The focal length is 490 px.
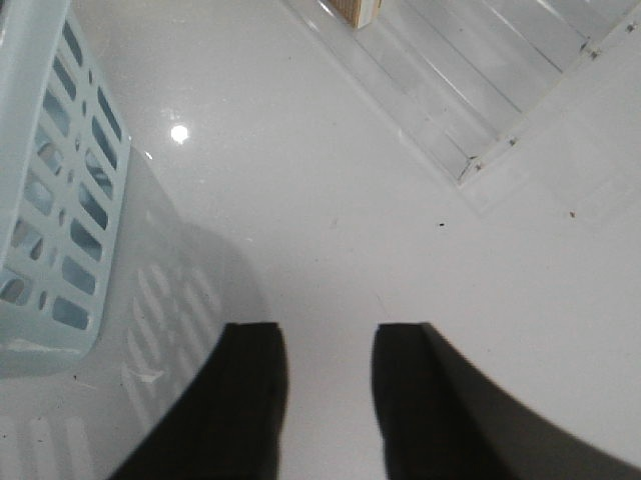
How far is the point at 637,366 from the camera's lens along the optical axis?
0.975ft

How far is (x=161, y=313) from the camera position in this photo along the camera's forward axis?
30.1cm

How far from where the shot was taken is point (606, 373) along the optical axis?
0.295 m

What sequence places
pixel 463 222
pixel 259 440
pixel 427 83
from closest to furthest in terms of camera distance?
1. pixel 259 440
2. pixel 463 222
3. pixel 427 83

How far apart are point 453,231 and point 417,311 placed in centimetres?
6.0

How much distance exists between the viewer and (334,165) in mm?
338

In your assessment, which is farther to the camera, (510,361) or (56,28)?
(510,361)

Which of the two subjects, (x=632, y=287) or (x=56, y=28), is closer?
(x=56, y=28)

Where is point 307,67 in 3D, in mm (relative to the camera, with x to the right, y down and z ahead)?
(-7, -119, 366)

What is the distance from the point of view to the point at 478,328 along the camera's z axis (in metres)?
0.302

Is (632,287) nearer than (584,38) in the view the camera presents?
Yes

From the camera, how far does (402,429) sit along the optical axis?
8.0 cm

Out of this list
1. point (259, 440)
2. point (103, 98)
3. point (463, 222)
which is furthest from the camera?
point (463, 222)

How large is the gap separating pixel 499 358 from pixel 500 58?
221 millimetres

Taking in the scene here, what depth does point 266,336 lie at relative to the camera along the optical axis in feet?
0.350

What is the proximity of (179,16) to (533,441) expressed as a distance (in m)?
0.386

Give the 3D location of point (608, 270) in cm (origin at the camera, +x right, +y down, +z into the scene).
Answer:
(18.6, 2.7, 31.7)

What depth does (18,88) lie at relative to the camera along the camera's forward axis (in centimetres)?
14.3

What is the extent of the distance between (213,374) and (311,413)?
0.204m

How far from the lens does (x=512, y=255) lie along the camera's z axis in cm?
31.9

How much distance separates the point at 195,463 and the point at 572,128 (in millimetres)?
359

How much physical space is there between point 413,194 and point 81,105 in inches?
8.04

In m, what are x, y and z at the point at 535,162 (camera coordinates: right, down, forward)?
(0.151, -0.046, 0.343)
